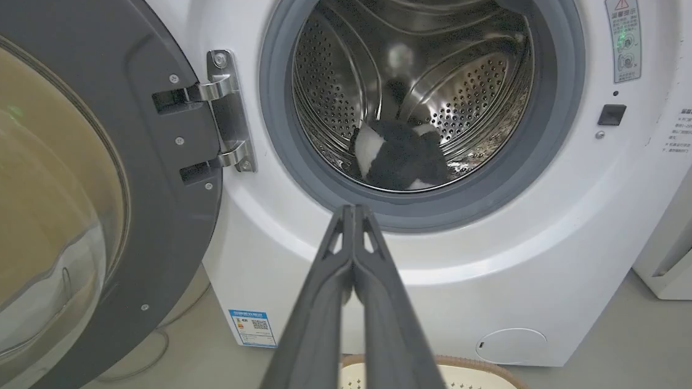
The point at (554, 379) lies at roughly 514 mm from the camera.
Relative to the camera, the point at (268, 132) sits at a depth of 360 mm.
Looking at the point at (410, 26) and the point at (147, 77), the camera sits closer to the point at (147, 77).
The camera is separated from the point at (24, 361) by 221 mm.
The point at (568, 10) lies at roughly 254 mm from the camera.
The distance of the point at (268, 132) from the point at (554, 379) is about 641 mm.
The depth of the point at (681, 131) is 275 mm.
